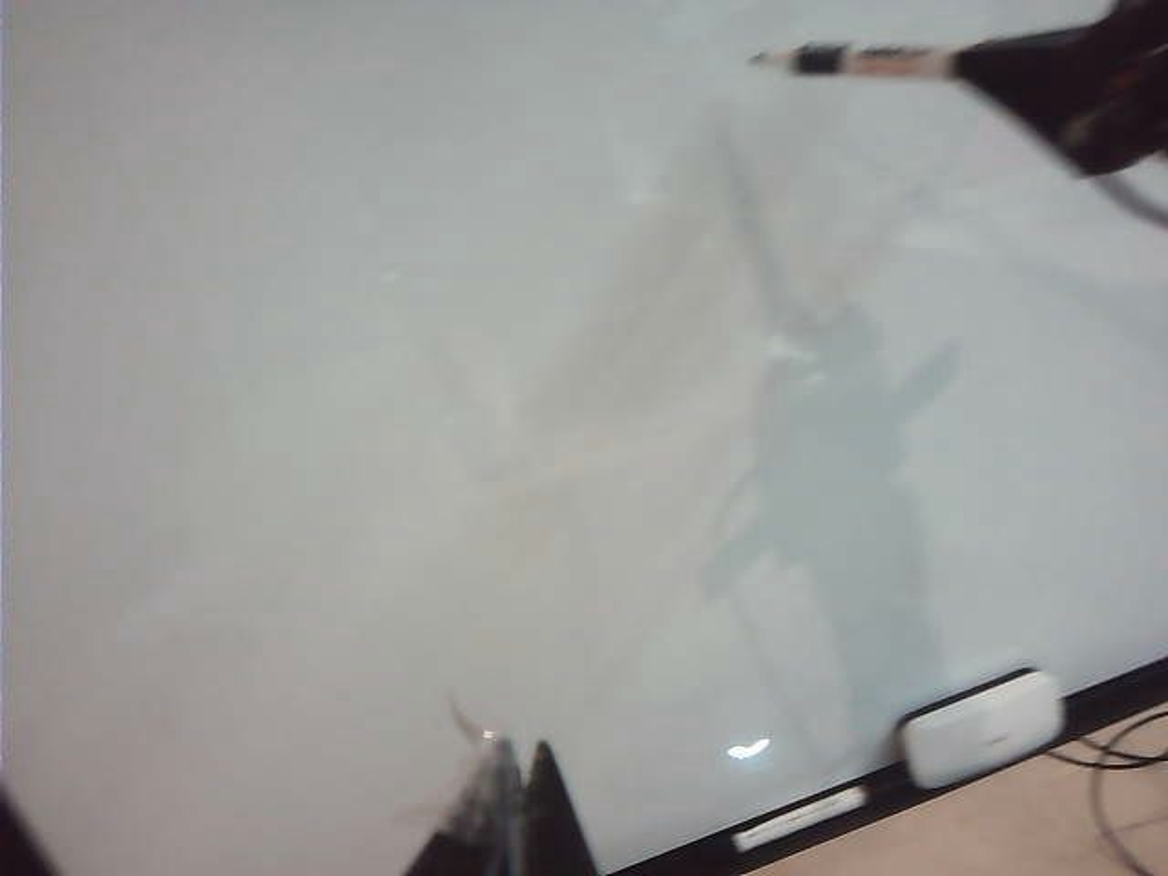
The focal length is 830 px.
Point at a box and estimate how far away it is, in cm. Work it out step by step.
Pixel: (984, 729)
Edge pixels: (902, 762), (1062, 698)
Apparent size = sqrt((1062 - 902)**2 + (762 - 698)**2) = 172 px
Real size ~ 14.0 cm
Distance = focal length * real size / apparent size = 830 * 14.0 / 172 = 67.6 cm
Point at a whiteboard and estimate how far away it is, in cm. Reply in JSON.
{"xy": [367, 365], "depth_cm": 50.6}
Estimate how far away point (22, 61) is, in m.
0.426
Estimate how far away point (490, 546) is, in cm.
55.7
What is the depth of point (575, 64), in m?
0.476
